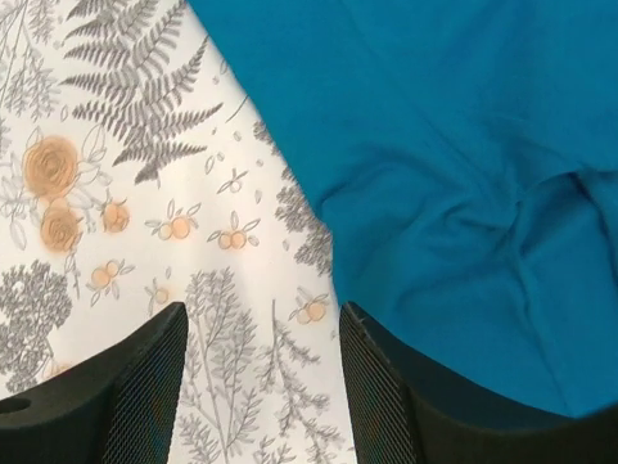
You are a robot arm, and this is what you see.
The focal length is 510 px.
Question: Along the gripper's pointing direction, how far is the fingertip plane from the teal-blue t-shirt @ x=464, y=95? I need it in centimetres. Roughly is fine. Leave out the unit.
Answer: 15

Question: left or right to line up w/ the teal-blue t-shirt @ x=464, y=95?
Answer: right

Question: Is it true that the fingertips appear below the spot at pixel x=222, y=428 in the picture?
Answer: no

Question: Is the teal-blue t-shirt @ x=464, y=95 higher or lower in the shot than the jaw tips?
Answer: higher

